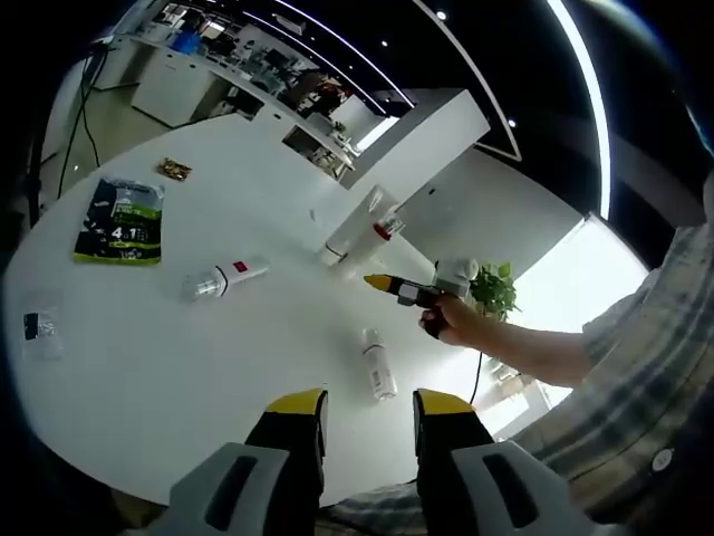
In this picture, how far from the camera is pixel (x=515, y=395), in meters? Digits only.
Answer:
1.142
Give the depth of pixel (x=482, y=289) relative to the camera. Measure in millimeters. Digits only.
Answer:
1039
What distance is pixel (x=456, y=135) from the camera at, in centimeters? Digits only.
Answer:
238.3
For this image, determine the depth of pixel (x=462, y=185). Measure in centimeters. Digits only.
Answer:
315.6
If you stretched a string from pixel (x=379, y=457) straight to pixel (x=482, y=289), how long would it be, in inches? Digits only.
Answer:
38.8
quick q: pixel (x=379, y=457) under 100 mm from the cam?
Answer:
No
